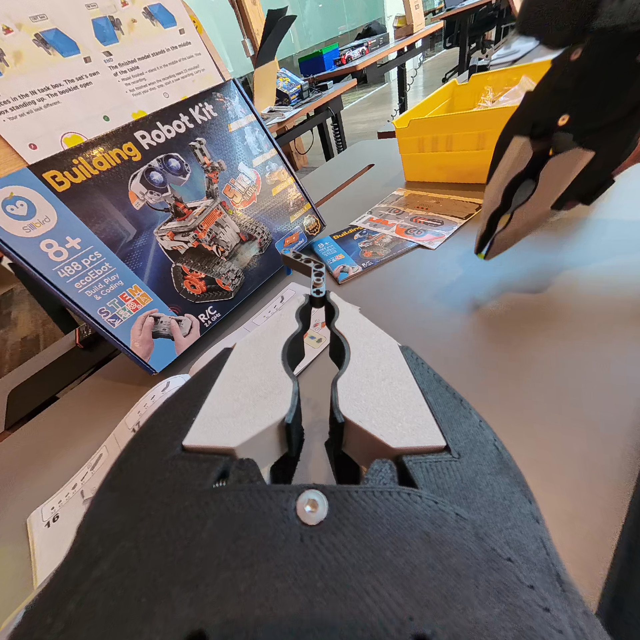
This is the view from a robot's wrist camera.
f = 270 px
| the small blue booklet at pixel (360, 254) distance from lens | 15in |
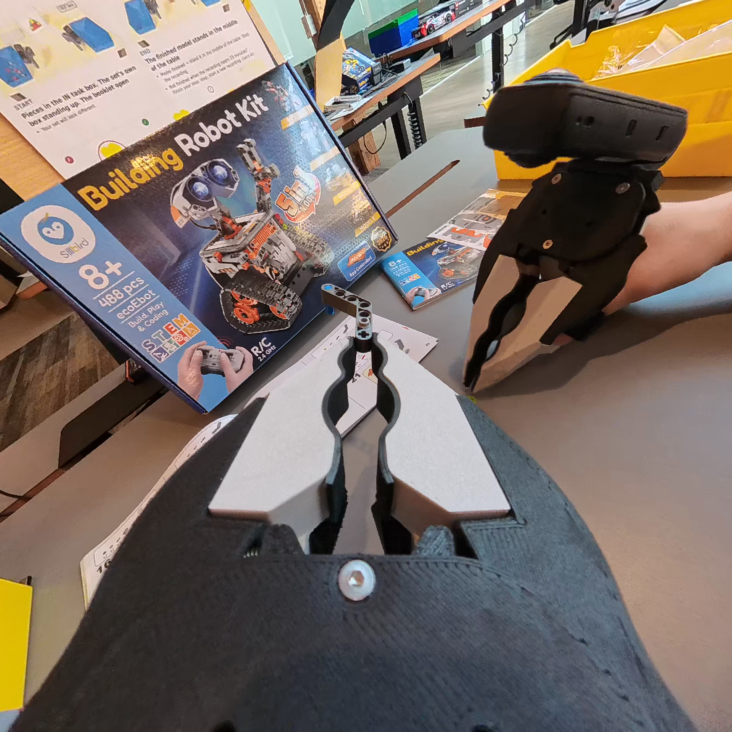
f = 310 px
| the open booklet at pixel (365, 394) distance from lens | 11in |
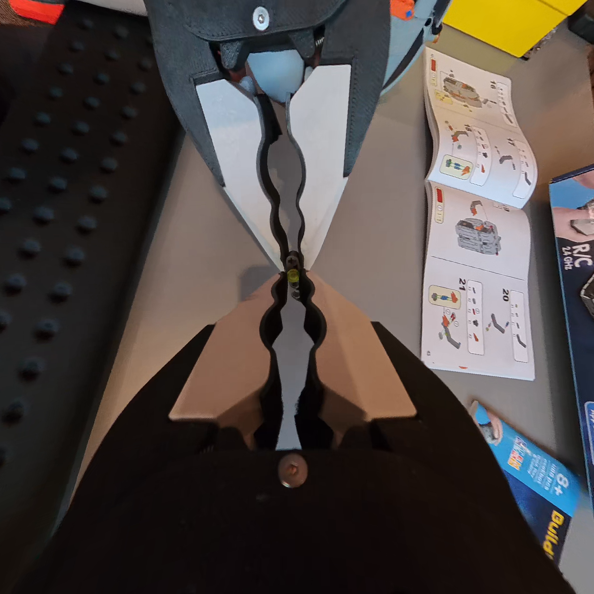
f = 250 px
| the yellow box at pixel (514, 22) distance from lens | 12in |
